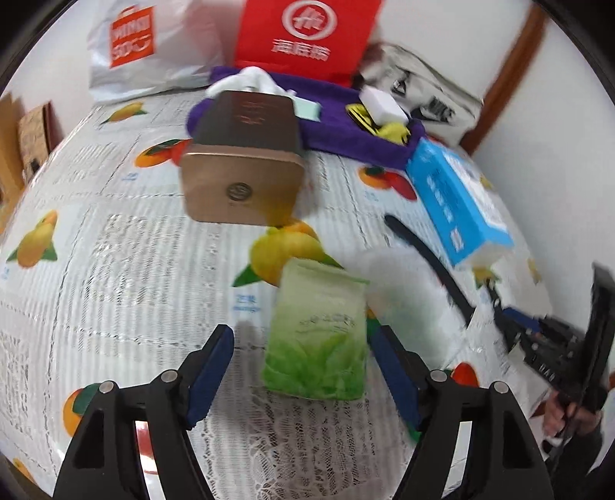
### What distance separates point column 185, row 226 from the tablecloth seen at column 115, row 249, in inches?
2.3 in

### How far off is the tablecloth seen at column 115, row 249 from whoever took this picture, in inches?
5.2 in

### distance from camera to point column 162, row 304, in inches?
5.0 in

